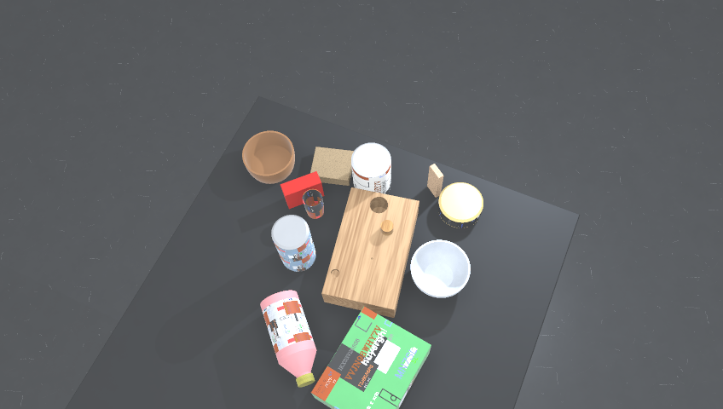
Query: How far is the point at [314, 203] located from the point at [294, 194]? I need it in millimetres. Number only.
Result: 57
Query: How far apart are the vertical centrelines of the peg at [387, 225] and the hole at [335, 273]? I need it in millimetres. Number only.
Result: 126
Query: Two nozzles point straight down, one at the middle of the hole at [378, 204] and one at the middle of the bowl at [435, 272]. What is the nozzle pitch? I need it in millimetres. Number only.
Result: 164
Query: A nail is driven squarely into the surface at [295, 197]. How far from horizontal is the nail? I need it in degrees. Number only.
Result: 1
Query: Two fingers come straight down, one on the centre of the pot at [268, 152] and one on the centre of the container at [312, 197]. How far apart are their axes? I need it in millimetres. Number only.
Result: 143
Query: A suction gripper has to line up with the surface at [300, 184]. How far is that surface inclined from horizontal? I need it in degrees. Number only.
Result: 1
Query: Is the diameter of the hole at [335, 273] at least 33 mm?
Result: no
